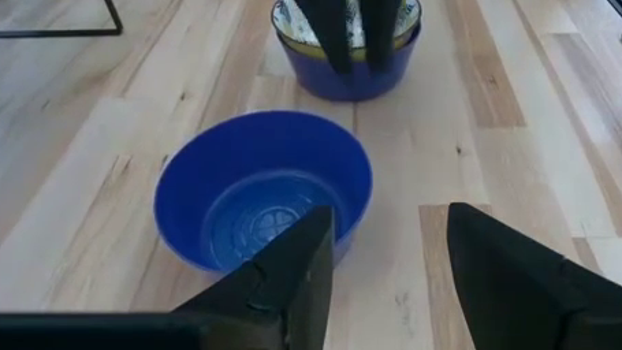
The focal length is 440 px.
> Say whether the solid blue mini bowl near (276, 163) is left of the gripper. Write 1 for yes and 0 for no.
1
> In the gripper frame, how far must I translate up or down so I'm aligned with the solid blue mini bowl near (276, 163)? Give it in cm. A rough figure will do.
down by 5cm
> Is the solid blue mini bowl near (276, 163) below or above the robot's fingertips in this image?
above
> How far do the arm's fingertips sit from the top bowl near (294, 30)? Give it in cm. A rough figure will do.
~27cm
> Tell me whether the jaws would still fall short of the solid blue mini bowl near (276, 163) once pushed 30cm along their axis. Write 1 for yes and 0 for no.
0
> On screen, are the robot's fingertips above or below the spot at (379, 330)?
above
